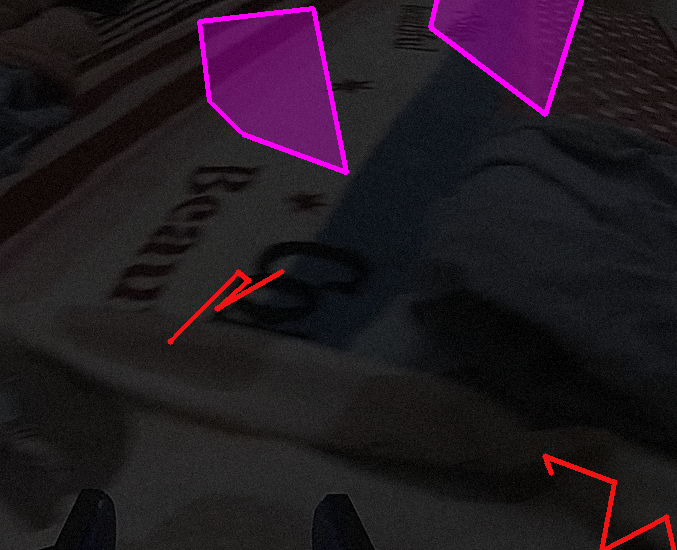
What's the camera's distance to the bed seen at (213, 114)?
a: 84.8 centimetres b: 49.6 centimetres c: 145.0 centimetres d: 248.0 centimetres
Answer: b
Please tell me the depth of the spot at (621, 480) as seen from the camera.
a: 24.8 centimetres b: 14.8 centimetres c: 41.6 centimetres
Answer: b
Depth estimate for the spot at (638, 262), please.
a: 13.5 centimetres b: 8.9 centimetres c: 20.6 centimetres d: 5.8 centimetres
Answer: a
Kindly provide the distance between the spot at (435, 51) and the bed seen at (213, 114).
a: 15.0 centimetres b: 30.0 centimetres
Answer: b
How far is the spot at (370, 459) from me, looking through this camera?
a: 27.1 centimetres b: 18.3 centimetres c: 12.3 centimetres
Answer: b
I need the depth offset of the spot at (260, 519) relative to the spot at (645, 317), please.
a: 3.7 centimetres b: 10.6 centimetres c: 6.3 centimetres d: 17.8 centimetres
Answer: a
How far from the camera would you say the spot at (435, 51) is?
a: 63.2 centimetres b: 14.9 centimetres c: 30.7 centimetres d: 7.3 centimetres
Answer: a
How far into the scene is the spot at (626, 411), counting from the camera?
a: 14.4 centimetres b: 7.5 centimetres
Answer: a
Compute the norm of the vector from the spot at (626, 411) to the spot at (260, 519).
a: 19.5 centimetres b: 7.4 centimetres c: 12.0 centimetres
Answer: c
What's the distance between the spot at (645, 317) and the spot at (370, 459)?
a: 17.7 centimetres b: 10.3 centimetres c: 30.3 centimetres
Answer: b
